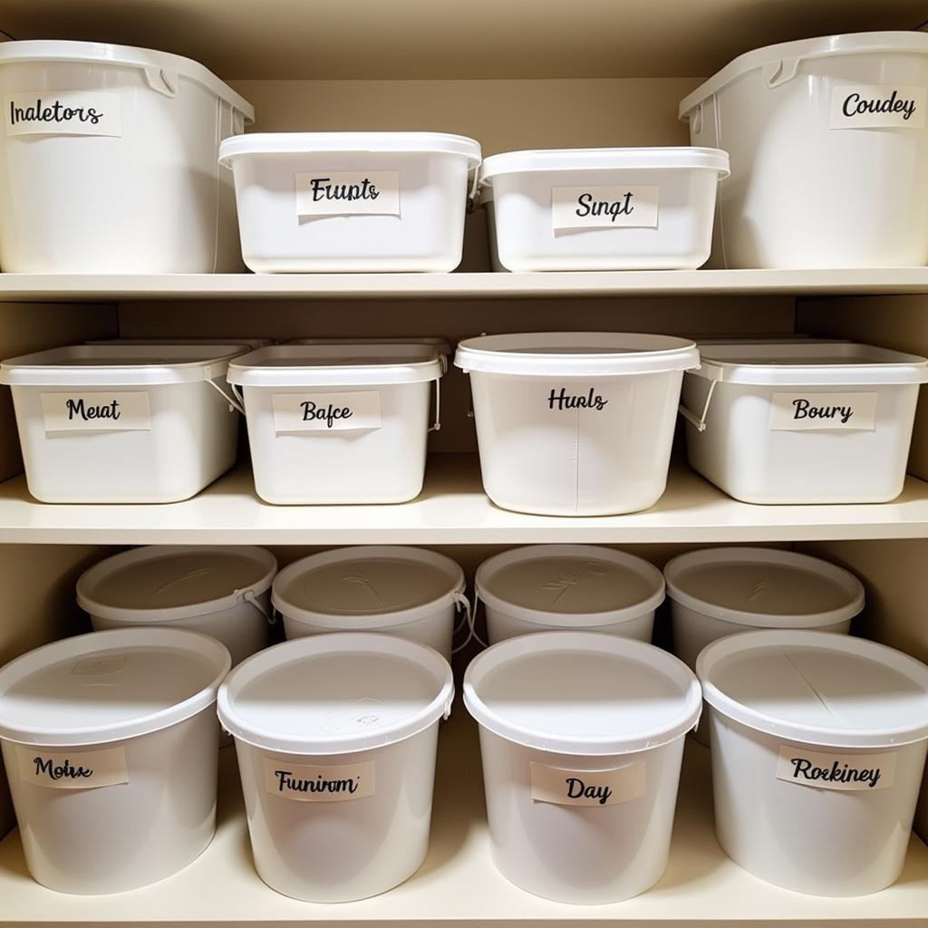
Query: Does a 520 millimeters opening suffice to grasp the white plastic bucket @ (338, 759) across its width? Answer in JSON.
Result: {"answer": true}
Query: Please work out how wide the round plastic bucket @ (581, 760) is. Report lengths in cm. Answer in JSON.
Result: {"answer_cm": 24.7}
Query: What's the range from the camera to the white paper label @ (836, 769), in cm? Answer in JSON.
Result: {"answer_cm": 97.8}
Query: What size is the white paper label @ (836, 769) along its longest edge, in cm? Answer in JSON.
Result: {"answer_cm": 10.5}
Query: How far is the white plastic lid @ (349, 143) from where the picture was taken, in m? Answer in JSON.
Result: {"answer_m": 0.958}
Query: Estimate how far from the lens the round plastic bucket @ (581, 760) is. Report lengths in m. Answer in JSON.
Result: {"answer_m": 0.968}
